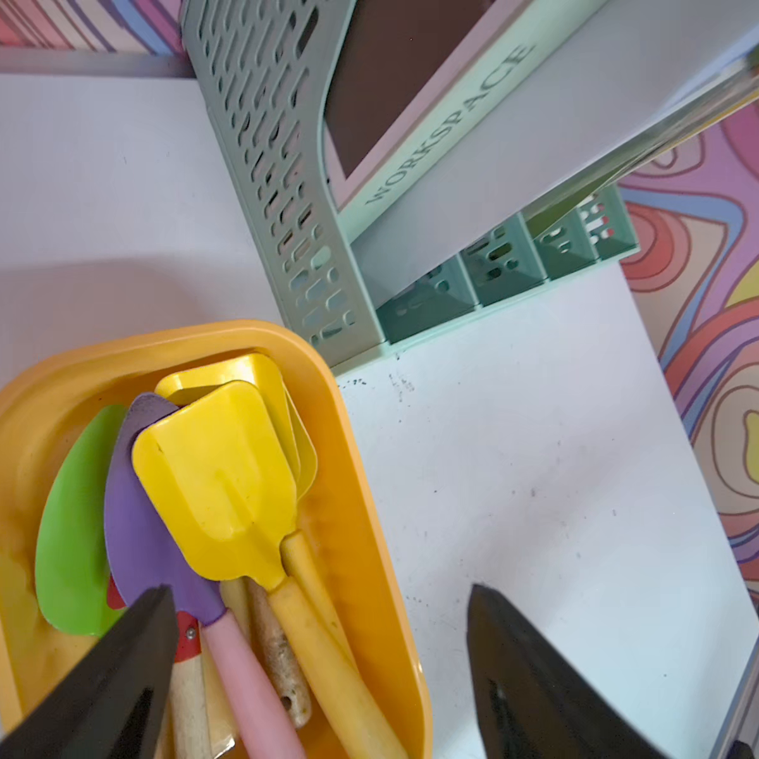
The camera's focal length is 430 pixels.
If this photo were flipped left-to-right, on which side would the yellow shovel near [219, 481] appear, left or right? right
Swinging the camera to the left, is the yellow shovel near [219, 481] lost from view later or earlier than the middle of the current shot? later
